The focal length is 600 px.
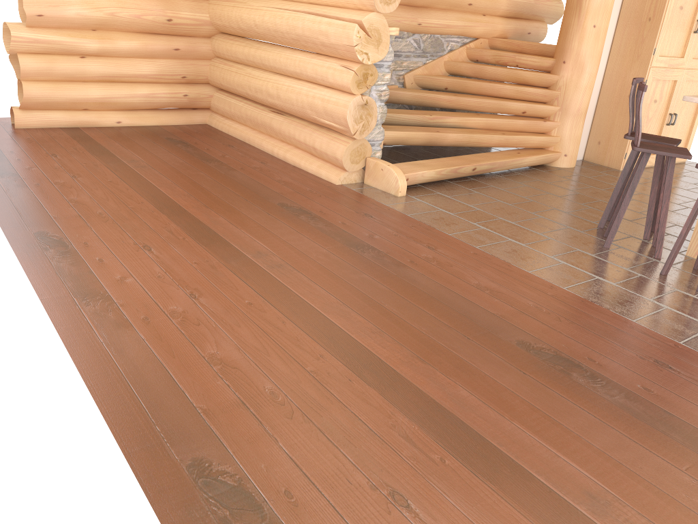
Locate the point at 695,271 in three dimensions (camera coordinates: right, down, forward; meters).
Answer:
(2.73, 0.07, 4.76)

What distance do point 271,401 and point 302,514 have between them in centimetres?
66

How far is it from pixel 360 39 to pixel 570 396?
12.6ft

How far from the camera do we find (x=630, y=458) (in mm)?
2571

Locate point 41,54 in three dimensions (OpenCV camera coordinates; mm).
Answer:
(-3485, -2343, 6846)

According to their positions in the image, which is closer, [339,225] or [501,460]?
[501,460]

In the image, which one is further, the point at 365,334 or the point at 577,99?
the point at 577,99

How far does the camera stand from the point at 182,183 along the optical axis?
5.60 m

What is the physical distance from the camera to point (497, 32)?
8.23m

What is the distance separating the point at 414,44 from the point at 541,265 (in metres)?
4.21

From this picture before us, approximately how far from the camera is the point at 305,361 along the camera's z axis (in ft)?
9.89

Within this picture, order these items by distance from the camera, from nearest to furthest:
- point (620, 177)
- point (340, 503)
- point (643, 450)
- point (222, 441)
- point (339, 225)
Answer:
point (340, 503), point (222, 441), point (643, 450), point (339, 225), point (620, 177)

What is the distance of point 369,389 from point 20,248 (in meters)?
2.58

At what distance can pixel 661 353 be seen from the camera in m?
3.45

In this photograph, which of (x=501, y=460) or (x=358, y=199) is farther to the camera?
(x=358, y=199)

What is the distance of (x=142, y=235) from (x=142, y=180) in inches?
55.6

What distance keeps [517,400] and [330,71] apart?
4052mm

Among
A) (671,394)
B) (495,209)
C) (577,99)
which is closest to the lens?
(671,394)

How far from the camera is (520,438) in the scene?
2623 mm

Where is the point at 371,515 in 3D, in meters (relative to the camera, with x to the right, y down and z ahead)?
(0.08, 0.90, 2.14)

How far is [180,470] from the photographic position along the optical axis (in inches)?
88.7

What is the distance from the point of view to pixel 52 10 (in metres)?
6.63

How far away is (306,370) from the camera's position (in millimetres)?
2944
